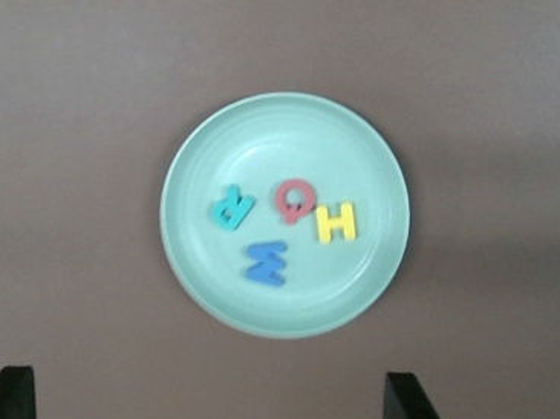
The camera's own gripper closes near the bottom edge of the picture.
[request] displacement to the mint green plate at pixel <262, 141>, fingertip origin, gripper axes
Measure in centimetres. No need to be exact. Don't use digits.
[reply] Right: two centimetres; up: six centimetres; forward: thirty-three centimetres.
